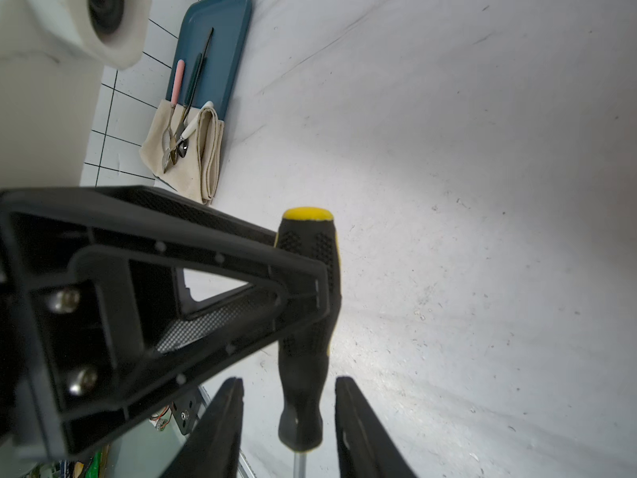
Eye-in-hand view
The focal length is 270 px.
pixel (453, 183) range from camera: 0.215 m
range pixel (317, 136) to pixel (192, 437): 0.280 m
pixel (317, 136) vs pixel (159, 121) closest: pixel (317, 136)
